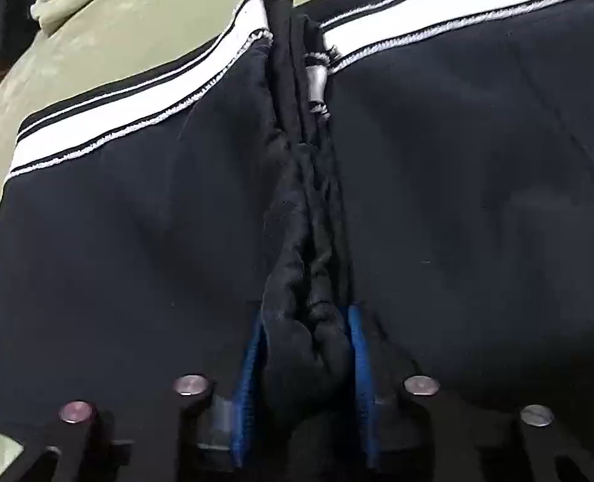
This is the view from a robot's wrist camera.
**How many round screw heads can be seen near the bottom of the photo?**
Four screw heads

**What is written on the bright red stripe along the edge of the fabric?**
The stripe along the edge is white, not red, and no writing can be seen on it.

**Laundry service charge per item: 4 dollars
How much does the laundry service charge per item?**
The laundry service charges 4 dollars per item.

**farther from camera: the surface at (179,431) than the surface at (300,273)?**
No

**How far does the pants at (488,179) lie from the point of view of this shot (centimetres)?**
12.1cm

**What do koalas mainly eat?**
Koalas mainly eat eucalyptus leaves.

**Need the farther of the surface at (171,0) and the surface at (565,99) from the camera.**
The surface at (171,0)

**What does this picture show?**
A gripper with blue pads is at a bunched-up fold of black fabric with a white stripe, which lies on a pale green surface.

